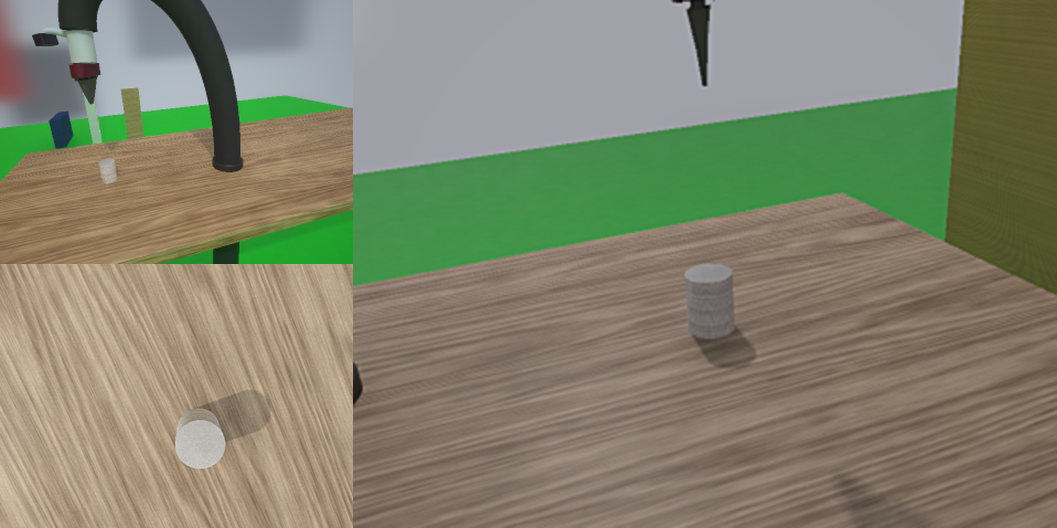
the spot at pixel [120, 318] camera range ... 34.8 cm
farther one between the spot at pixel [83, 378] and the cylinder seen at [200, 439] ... The spot at pixel [83, 378]
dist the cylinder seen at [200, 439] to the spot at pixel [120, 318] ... 13.9 cm
